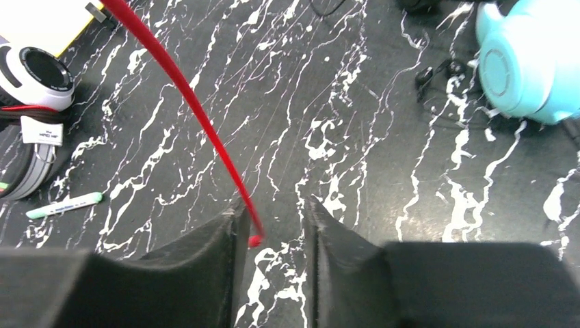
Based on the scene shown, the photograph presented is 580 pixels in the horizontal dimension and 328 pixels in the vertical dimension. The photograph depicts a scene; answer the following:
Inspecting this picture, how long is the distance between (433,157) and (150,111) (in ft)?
1.09

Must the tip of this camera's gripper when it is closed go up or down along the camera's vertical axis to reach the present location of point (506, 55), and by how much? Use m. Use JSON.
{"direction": "up", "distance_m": 0.090}

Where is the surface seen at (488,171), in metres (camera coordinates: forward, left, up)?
(0.228, -0.154, -0.004)

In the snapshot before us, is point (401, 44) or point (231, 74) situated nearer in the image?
point (401, 44)

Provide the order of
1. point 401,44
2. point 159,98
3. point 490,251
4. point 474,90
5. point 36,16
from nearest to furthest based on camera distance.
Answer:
point 490,251 < point 474,90 < point 401,44 < point 159,98 < point 36,16

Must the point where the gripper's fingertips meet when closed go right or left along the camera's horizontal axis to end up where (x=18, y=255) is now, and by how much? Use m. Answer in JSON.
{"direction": "left", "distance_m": 0.023}

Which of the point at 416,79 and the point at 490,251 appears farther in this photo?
the point at 416,79

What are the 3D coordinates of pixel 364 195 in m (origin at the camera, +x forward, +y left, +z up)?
(0.256, -0.064, -0.025)

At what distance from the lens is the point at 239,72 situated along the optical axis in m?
0.35

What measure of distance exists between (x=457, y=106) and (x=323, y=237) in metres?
0.22

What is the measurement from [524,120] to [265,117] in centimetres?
22.6

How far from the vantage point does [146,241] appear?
0.32m

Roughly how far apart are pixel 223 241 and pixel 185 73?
342mm

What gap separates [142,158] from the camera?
1.183 ft

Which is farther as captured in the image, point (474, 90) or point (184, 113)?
point (184, 113)

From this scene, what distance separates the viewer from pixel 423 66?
0.889 feet

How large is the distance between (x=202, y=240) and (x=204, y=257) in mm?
15

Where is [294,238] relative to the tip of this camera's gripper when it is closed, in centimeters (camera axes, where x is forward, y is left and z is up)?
(11.8, -1.1, -4.7)

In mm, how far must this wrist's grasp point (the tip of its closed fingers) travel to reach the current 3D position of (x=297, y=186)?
132

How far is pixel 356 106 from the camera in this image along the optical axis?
0.928 feet

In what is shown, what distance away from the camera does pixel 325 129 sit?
0.941 ft

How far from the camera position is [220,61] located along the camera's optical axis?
14.21 inches

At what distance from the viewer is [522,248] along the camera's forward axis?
0.04 m

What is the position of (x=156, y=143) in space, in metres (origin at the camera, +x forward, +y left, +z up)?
(0.360, 0.163, 0.028)

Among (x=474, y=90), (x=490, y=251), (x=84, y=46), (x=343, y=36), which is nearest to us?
(x=490, y=251)

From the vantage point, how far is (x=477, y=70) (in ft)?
0.83

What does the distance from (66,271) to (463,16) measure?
337 mm
